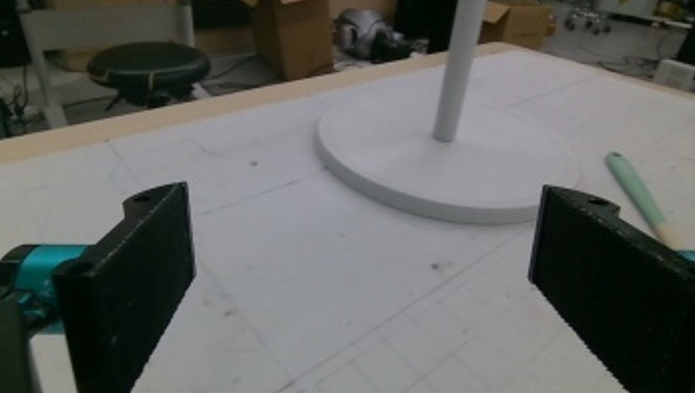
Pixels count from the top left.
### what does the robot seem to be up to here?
it's hard to say for sure, but the open gripper might be getting ready to pick something up from the table.

### Given the point at [354, 361] and the brush handle at pixel [635, 191], return the one closer to the camera.
point at [354, 361]

### the depth at the point at [545, 105]? Report lengths in centimeters.
49.0

### Estimate the distance from the camera to the point at [495, 191]. Report lengths in centimeters.
30.1

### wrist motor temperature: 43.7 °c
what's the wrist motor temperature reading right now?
43.7 °c

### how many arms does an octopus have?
an octopus has eight arms.

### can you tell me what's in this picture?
two black gripper jaws are open over a scuffed white tabletop with a round white base and pole, a mint-green handled item off to the right, and a stool and cardboard boxes in the background.

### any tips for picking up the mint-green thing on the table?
line the jaws up across the slim handle and close them gently around it.

